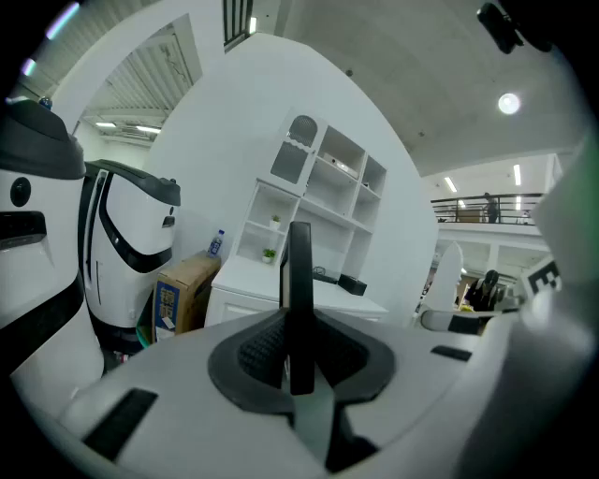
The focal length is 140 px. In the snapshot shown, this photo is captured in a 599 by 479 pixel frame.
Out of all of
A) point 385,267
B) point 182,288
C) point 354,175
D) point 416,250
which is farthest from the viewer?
point 416,250

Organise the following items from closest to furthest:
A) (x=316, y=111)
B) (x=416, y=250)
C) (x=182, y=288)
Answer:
(x=182, y=288) → (x=316, y=111) → (x=416, y=250)

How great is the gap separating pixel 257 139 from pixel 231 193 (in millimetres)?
544

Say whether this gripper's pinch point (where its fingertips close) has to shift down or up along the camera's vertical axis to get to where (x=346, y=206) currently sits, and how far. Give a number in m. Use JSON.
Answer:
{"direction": "up", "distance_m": 0.320}

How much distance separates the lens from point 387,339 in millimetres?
54

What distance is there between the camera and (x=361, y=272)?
3.752 ft

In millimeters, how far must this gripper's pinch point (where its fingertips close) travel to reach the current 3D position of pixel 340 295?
864

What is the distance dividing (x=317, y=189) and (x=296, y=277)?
121.3 centimetres

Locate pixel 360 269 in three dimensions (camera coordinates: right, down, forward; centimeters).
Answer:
(53.4, 26.3, 114.2)

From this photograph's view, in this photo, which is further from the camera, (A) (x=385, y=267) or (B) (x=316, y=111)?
(A) (x=385, y=267)

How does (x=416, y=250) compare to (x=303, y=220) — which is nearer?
(x=303, y=220)

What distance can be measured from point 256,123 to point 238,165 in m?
0.46

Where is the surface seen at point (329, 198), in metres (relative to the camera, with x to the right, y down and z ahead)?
(0.285, -0.371, 1.244)

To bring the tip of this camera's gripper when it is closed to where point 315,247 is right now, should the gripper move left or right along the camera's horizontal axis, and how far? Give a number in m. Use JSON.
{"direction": "right", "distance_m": 0.149}

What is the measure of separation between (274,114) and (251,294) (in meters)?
1.54

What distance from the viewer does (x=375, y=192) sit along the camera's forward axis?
3.922 feet

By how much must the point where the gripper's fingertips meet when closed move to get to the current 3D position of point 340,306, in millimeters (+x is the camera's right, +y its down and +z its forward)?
(203, 288, 553)

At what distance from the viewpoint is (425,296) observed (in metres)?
1.97

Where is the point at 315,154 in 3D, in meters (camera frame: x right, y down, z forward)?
(0.119, -0.587, 0.888)

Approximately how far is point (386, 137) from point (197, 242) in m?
2.52

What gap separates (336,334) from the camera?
7.2cm

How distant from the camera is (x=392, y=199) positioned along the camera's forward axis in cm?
156.4

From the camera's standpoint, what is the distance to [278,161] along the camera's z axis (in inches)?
32.26

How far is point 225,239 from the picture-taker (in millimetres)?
1090

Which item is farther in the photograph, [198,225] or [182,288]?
[198,225]

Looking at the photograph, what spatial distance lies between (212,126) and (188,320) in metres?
1.51

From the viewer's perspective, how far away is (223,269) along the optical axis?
0.60 m
